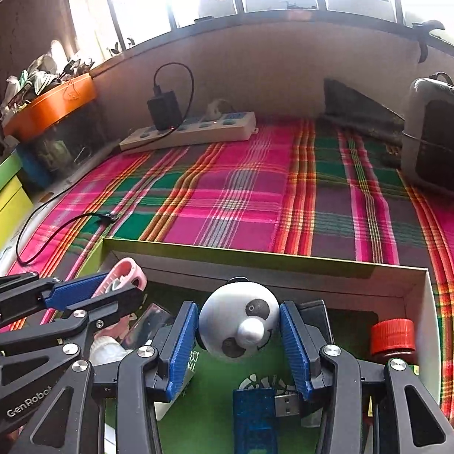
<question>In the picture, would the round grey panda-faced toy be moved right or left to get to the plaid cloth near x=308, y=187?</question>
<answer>right</answer>
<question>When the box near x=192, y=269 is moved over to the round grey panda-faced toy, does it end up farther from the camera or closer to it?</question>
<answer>closer</answer>
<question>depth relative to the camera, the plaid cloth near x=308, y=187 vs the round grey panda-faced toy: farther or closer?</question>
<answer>farther</answer>
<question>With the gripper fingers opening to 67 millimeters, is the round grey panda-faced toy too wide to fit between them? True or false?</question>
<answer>False.</answer>
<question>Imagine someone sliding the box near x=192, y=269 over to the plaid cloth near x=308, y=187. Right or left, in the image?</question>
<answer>right</answer>
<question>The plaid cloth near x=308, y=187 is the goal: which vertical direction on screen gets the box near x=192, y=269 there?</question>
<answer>up</answer>
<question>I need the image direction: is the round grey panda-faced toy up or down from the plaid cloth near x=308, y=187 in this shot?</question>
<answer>down</answer>
